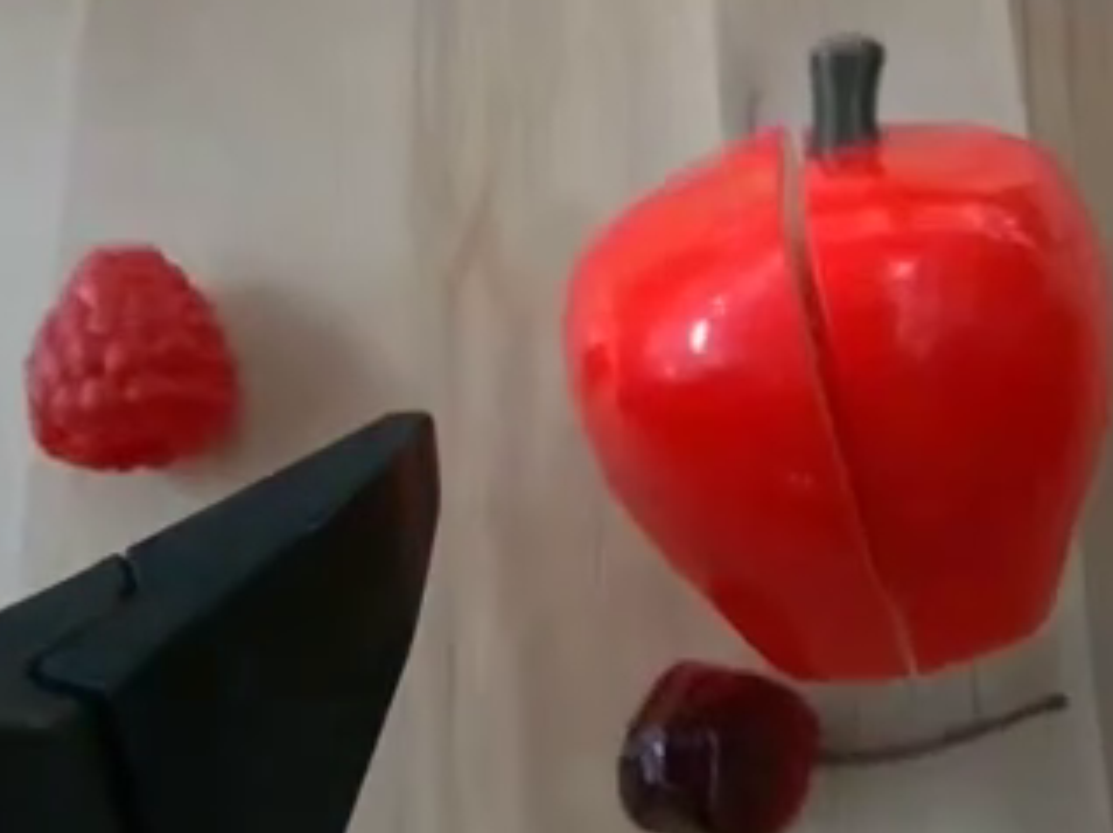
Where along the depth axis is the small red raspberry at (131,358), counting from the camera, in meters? 0.130m
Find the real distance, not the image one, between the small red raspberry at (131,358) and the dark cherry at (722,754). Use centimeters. 8.0cm
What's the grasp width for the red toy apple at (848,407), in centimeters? 5.6cm
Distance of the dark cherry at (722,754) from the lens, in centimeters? 12.3cm
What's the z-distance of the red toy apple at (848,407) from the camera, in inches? 4.0in
